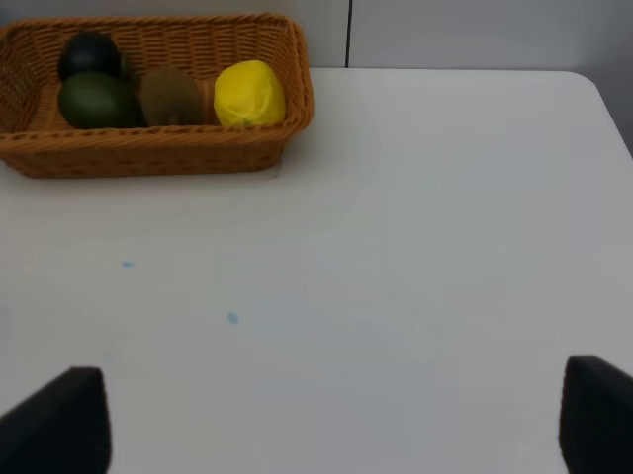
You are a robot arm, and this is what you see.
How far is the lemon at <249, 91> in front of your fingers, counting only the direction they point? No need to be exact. About 15 inches
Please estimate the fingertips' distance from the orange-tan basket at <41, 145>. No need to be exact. About 15 inches
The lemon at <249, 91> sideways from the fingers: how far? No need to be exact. Left: 2 inches
